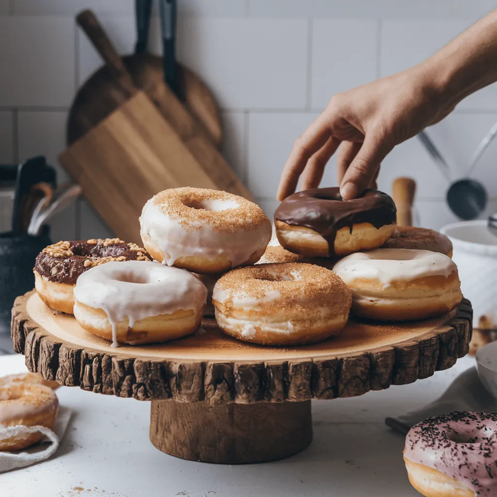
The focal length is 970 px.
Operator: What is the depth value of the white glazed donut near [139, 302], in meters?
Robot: 0.624 meters
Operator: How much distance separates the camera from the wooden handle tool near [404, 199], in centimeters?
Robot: 110.7 centimeters
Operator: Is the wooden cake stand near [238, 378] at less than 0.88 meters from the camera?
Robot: yep
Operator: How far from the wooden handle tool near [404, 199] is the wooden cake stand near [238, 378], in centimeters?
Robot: 56.0 centimeters
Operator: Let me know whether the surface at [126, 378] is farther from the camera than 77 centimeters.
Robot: nope
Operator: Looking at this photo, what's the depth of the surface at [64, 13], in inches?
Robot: 47.2 inches
